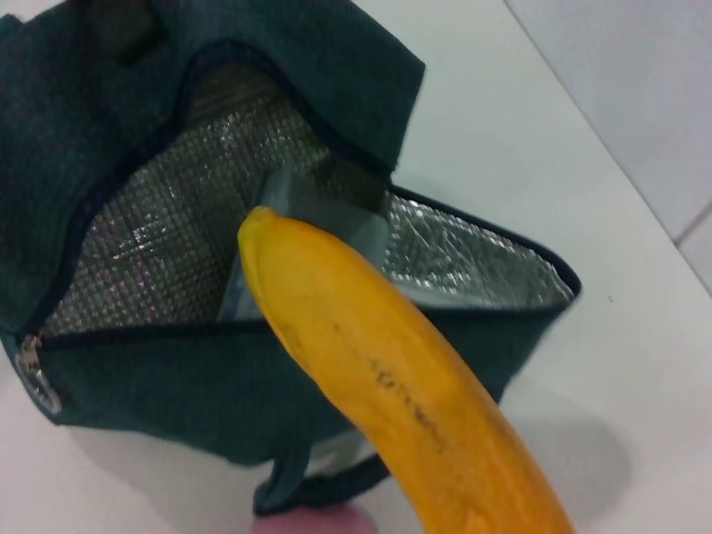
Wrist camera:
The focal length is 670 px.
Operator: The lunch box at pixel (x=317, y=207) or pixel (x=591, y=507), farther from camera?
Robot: Probably pixel (x=591, y=507).
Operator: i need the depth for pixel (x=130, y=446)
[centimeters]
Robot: Its depth is about 38.5 centimeters.
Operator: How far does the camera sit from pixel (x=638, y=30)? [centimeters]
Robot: Depth: 42.5 centimeters.
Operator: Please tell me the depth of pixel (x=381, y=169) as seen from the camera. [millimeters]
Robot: Estimated at 268 millimeters.
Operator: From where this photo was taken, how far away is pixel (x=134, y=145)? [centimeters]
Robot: It's roughly 22.2 centimeters from the lens.
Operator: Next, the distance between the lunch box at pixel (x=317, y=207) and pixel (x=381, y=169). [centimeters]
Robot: Roughly 6.0 centimeters in a straight line.
